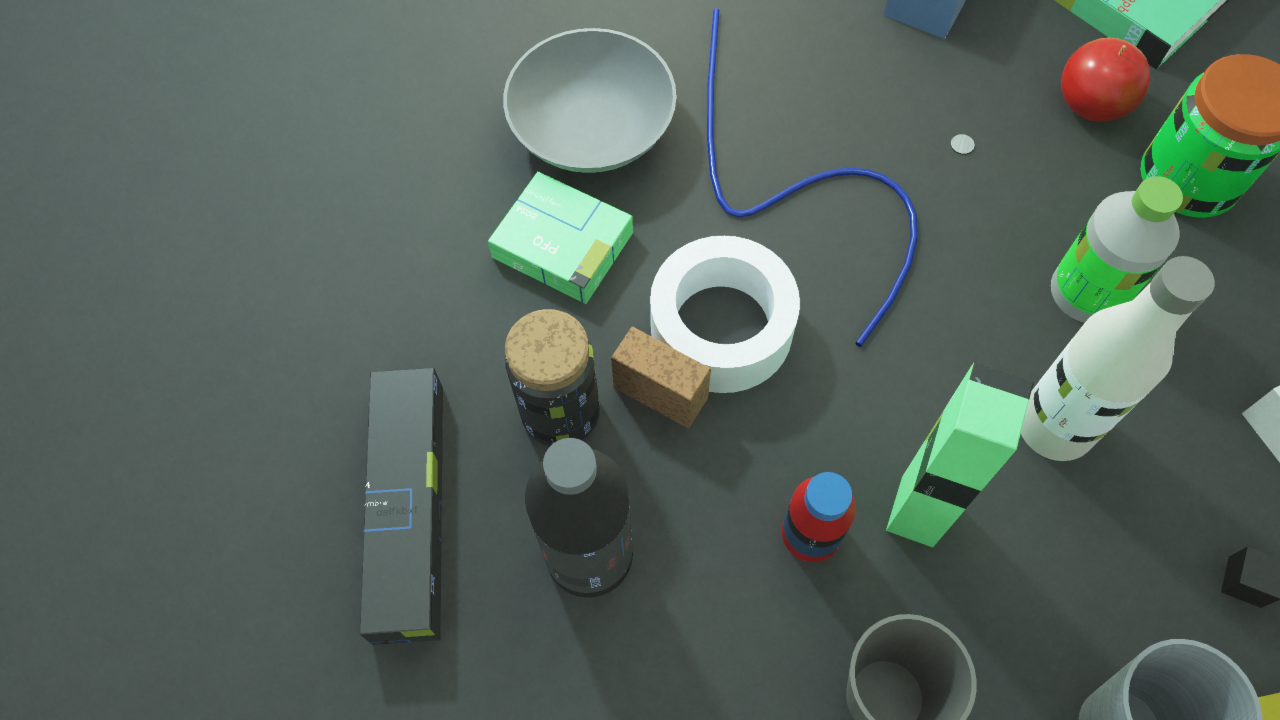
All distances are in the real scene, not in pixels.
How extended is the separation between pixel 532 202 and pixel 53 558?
1.487 ft

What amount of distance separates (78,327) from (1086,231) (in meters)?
0.799

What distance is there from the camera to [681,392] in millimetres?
802

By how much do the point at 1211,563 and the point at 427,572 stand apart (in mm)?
566

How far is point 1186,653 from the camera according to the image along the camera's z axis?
26.76 inches

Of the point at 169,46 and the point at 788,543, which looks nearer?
the point at 788,543

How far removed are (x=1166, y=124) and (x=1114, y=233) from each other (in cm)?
16.6

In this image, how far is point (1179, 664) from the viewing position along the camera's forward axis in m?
0.696

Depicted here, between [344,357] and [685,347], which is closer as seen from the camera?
[685,347]

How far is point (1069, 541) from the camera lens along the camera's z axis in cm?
81.0

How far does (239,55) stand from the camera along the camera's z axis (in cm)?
101.3

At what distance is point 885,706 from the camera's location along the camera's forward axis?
0.759m

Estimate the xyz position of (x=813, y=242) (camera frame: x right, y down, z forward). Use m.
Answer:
(0.145, -0.098, 0.920)

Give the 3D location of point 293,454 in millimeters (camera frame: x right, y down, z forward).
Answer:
(-267, 73, 848)

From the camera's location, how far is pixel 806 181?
939 mm

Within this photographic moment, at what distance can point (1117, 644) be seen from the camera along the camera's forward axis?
0.778 metres

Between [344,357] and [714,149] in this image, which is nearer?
[344,357]
